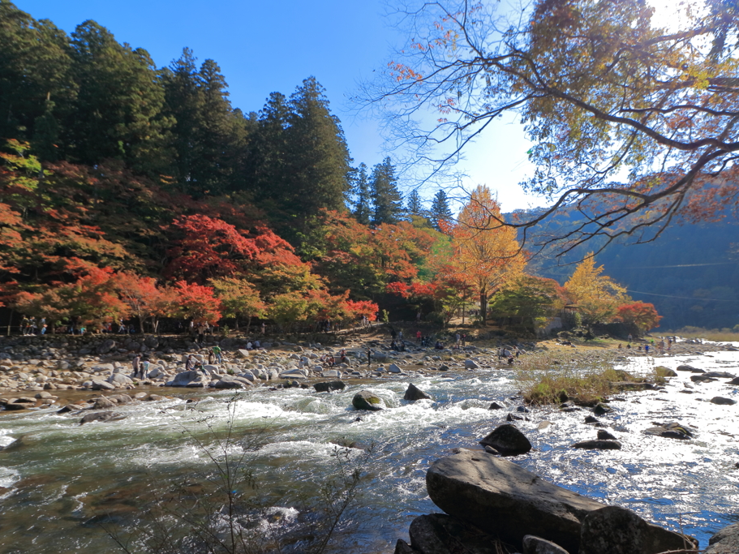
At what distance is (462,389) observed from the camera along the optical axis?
35.1ft

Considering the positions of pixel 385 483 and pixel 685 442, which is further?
pixel 685 442

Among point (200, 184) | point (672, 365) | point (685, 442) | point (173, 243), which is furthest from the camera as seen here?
point (200, 184)

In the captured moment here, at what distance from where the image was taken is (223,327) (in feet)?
61.6

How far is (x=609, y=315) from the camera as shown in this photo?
32213 mm

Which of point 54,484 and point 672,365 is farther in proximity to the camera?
point 672,365

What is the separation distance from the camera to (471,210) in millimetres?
4735

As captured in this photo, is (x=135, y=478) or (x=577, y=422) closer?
(x=135, y=478)

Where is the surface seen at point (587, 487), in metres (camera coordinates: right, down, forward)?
(2.29, 2.21, 4.27)

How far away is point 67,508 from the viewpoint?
150 inches

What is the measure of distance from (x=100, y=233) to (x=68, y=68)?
39.3 feet

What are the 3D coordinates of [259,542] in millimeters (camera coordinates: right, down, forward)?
(-886, 2121, 3146)

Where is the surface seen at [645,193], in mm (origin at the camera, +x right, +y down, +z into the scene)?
(2990, -909, 4430)

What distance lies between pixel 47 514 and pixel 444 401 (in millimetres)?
7319

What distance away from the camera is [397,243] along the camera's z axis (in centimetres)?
2619

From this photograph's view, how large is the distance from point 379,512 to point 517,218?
3.40 meters

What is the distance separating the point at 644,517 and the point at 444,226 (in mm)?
4095

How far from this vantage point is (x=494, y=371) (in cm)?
1428

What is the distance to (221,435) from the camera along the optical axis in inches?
240

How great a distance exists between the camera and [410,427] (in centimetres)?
692

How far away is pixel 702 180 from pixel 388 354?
1479 cm

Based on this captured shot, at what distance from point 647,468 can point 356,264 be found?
796 inches

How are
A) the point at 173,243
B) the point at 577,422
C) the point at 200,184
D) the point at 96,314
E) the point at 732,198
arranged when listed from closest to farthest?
the point at 732,198 < the point at 577,422 < the point at 96,314 < the point at 173,243 < the point at 200,184
